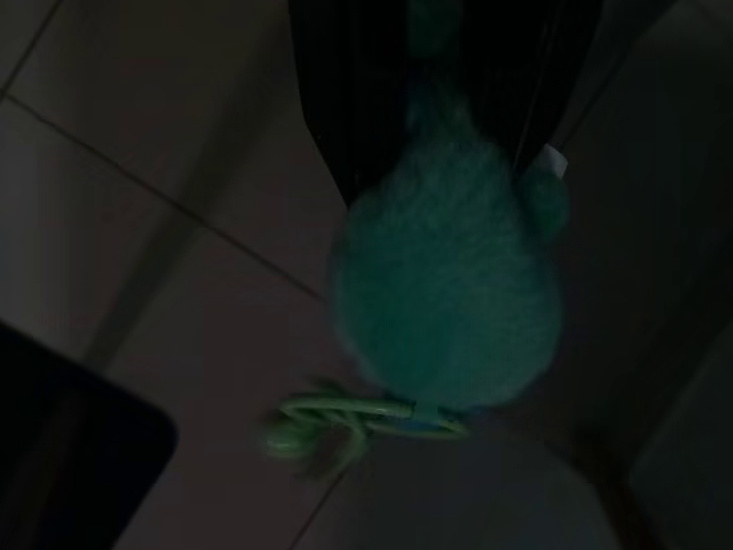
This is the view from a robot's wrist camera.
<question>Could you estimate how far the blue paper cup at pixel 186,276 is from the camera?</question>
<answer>No blue paper cup in view</answer>
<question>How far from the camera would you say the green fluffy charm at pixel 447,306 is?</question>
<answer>0.083 m</answer>
